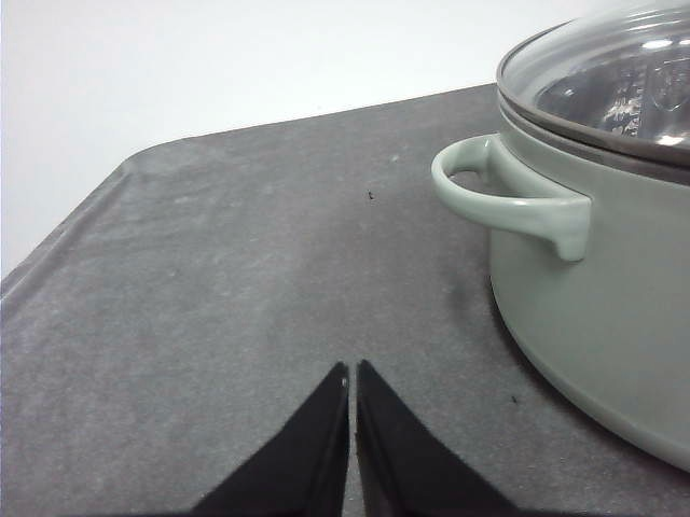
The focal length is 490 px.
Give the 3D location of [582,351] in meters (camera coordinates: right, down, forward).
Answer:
(0.090, 0.038, 0.197)

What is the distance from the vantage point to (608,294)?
17.3cm

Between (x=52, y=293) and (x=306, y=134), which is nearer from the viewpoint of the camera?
(x=52, y=293)

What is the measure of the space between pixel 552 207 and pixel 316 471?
0.125m

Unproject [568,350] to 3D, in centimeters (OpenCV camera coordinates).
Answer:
(8.8, 3.9, 20.6)

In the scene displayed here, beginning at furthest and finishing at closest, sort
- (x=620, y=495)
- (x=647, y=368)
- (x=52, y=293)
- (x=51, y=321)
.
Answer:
(x=52, y=293), (x=51, y=321), (x=620, y=495), (x=647, y=368)

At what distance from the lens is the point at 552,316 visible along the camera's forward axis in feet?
0.678

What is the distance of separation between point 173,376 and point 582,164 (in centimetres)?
27.0

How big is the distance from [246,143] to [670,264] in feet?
2.058

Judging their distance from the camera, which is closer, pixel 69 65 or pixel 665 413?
pixel 665 413

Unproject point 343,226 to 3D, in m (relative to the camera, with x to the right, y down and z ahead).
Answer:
(-0.014, -0.028, 0.441)

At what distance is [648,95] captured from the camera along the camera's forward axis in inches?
11.52

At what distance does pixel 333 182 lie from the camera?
0.527m

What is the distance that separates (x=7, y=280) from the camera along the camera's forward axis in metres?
0.469

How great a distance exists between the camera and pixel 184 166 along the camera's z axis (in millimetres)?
665

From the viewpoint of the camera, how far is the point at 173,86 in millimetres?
708

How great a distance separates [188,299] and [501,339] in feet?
0.784

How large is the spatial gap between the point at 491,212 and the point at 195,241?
1.164 ft

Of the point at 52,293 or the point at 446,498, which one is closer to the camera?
the point at 446,498

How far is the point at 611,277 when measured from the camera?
169mm

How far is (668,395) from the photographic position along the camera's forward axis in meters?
0.170

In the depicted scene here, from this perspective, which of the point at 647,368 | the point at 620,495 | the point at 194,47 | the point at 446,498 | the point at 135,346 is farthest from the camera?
the point at 194,47

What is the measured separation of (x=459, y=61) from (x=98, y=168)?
0.571m
